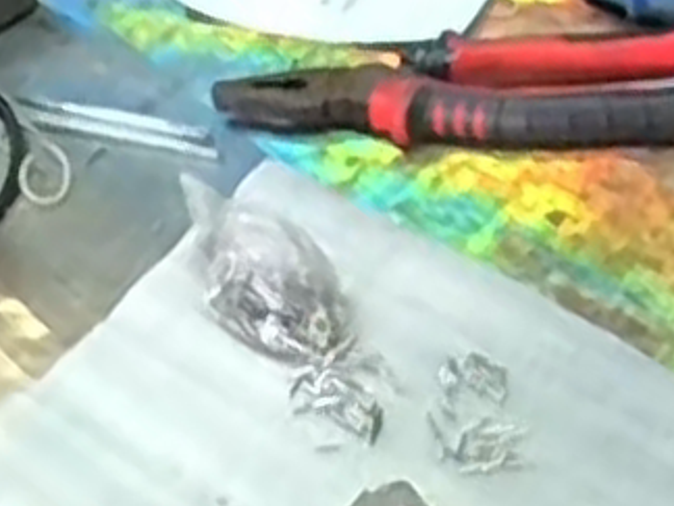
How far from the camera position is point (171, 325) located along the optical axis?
536 mm

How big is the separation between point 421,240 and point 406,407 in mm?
77

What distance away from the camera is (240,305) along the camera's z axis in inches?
20.54

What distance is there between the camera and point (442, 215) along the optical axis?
553 millimetres

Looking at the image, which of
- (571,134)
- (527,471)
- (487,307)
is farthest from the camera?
(571,134)

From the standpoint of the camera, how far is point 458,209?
555 mm

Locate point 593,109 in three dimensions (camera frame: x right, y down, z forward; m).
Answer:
(0.103, -0.058, 0.569)

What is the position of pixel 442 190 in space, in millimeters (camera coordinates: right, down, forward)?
(42, -25, 564)

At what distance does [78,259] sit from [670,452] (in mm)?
245

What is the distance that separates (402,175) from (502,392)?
0.119 metres

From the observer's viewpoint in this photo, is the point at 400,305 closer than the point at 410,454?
No

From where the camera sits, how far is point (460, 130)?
58.3 cm

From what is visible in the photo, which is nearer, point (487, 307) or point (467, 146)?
point (487, 307)

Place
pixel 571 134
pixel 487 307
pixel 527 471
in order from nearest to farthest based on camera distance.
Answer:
1. pixel 527 471
2. pixel 487 307
3. pixel 571 134

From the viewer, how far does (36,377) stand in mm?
522

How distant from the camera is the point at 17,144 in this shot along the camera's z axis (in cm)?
62.4

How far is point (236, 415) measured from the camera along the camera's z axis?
0.500 meters

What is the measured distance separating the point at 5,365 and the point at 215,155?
130mm

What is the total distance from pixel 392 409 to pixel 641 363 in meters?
0.088

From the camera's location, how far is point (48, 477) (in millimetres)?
479

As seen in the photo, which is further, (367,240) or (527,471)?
(367,240)

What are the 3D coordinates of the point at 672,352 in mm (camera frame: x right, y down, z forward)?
(119, 35, 497)

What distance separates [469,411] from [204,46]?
24.8cm
